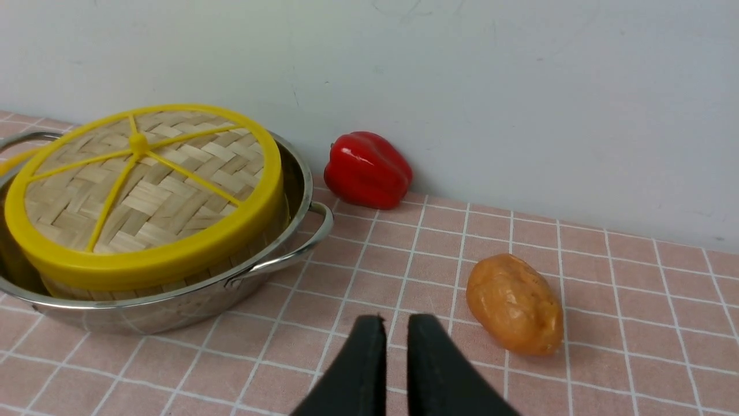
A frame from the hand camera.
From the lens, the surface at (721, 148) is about 48.5 cm away.
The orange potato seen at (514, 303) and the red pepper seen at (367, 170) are 21.1 cm apart.
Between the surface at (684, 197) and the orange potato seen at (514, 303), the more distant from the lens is the surface at (684, 197).
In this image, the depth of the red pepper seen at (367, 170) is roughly 53.2 cm.
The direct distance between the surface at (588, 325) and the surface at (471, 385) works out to 40.6 cm.
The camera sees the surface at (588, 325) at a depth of 45.1 cm.
